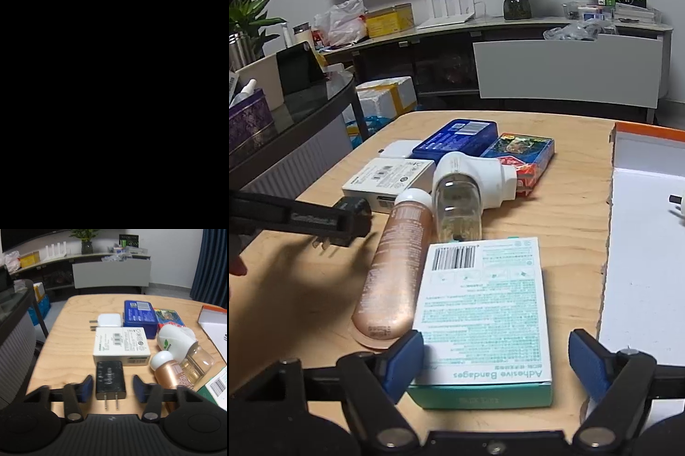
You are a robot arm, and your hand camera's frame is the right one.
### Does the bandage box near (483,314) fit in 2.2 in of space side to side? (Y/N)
N.

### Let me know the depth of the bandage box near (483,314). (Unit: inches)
7.0 in.

